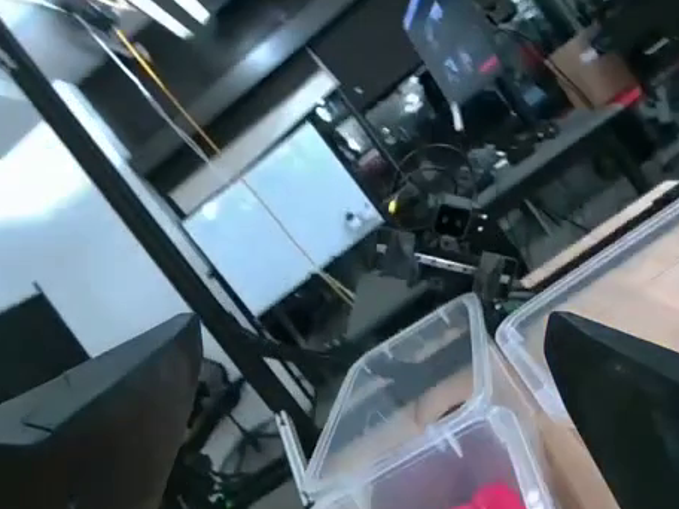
Pixel (340, 165) appears at a camera distance of 11.0 ft.
Pixel (158, 40) has a depth from the camera of 12.0 ft.
Pixel (204, 287) has a depth from the camera of 2.6 ft.
